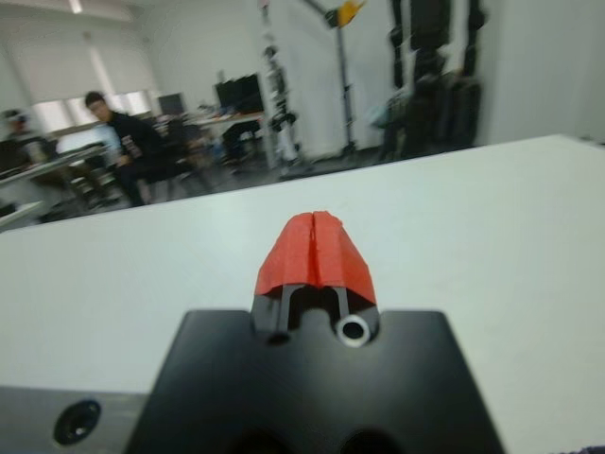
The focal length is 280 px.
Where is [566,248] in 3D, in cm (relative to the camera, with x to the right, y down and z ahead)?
(24.5, 0.3, 26.8)

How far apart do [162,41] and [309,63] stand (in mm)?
2380

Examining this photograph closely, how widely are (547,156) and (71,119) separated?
12.948ft

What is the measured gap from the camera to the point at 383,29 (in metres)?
2.092

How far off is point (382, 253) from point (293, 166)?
2.425m

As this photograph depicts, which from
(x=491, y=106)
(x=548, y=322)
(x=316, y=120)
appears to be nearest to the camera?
(x=548, y=322)

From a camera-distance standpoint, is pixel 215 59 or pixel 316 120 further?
pixel 215 59

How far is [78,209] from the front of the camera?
7.946 feet

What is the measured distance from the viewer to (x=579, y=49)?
120.5cm

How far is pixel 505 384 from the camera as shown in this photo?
6.71 inches

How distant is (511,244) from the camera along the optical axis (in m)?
0.289

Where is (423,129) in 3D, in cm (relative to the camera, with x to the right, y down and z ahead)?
(63.4, -65.9, 160.0)

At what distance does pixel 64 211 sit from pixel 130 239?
2649mm

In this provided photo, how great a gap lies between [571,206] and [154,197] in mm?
2493

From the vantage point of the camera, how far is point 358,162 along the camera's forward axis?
2469mm

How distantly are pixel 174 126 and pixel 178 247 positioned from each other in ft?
6.806

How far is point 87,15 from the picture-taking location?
3028mm

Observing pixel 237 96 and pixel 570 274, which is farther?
pixel 237 96

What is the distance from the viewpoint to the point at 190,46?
131.35 inches

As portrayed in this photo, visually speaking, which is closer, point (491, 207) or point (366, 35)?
point (491, 207)

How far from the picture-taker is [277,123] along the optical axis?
230.3 cm

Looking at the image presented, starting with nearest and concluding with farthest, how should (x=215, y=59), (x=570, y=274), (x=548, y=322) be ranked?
(x=548, y=322)
(x=570, y=274)
(x=215, y=59)

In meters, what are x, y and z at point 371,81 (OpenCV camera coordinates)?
(0.474, -1.316, 2.270)
